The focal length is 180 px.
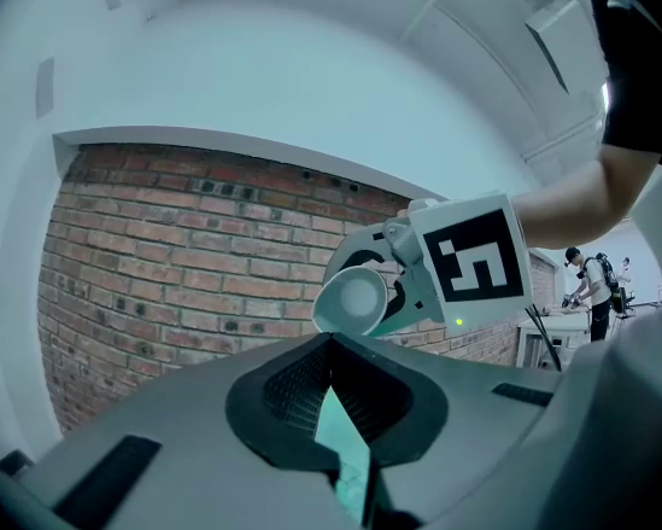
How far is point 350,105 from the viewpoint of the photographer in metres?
0.529

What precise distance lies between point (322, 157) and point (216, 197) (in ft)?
1.165

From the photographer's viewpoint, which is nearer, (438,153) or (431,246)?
(431,246)

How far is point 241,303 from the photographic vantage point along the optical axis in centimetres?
49.8

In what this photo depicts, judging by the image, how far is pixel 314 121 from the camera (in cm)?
47.2

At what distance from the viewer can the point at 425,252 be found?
0.116 m

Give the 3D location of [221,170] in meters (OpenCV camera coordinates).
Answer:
(-0.364, -0.303, 0.499)

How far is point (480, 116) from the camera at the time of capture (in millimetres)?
1006

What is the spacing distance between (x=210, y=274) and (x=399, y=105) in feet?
3.364

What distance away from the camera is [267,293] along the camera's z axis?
525 mm

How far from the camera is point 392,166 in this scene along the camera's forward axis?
1.834ft

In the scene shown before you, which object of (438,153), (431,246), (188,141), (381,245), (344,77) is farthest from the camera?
(438,153)

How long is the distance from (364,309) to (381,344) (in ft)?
0.287

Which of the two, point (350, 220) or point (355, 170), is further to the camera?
point (350, 220)

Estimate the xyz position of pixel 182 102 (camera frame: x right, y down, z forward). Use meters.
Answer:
(-0.452, -0.478, 0.329)

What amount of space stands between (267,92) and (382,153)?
1.464 ft

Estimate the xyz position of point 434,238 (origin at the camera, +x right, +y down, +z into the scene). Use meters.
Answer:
(0.066, -0.016, 0.107)

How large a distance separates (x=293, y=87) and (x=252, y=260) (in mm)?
610

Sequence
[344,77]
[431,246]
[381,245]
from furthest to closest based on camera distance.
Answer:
[344,77], [381,245], [431,246]

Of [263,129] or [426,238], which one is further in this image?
[263,129]

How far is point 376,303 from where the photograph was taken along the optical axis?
177 millimetres

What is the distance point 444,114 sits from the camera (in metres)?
0.768

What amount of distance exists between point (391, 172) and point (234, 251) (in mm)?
567
